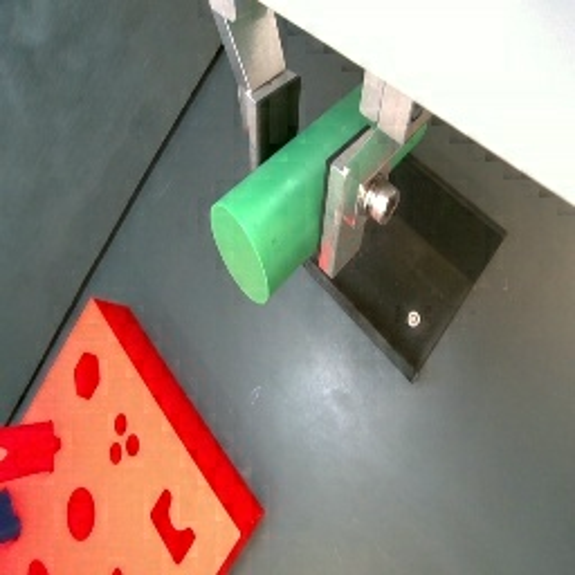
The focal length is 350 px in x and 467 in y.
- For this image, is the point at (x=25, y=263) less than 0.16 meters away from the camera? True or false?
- false
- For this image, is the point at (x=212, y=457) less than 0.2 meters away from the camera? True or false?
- false
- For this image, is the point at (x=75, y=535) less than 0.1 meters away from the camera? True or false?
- false
